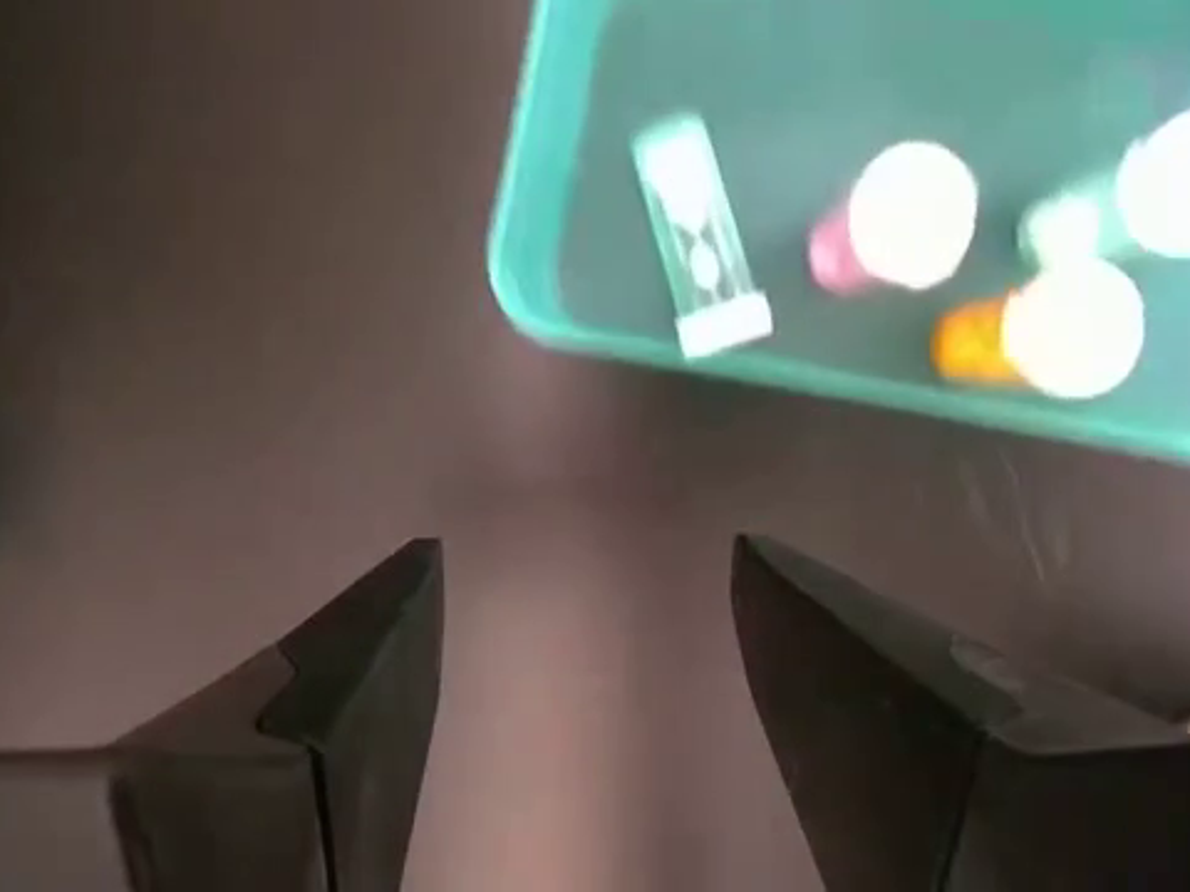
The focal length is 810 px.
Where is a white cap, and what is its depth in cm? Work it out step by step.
Pixel: (916, 189)
Opposite edges: (849, 215), (975, 215)
Size in the image = 975 - 849 = 126 px
Physical size ≈ 2.7 cm
Distance = focal length * physical size / size in the image = 810 * 2.7 / 126 = 17.4 cm
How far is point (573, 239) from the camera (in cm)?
24.5
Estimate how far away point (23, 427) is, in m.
0.270
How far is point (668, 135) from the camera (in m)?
0.242
